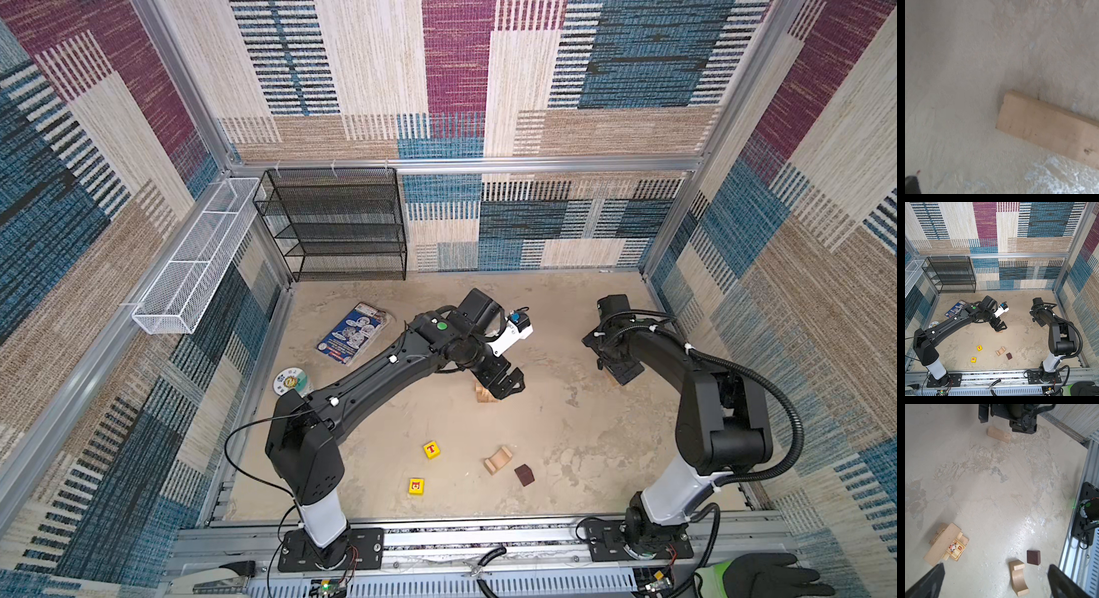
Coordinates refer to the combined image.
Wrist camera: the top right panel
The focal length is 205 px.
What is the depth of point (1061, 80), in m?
0.143
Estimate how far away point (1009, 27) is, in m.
0.146
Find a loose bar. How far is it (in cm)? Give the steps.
Position in the image: (1058, 129)
Edges: (1049, 149), (1065, 110)
Apparent span = √((1065 − 1049)² + (149 − 110)²) = 42 px
Physical span ≈ 2.6 cm
Depth = focal length × physical span / apparent span = 205 × 2.6 / 42 = 12.7 cm
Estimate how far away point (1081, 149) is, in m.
0.129
